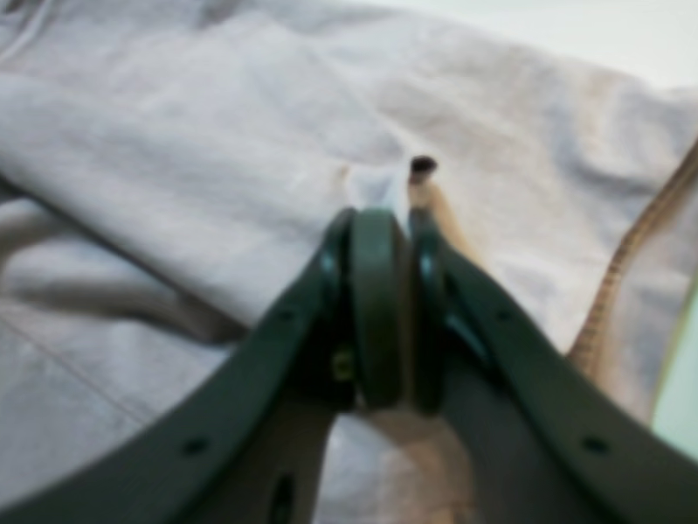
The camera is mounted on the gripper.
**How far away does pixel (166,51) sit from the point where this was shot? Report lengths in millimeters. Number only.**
150

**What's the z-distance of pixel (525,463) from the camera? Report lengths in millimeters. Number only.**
62

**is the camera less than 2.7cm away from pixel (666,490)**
no

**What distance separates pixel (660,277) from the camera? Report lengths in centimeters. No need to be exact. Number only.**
13

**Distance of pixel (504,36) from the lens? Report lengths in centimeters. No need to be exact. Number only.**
14

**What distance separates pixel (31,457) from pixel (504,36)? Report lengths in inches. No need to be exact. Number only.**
7

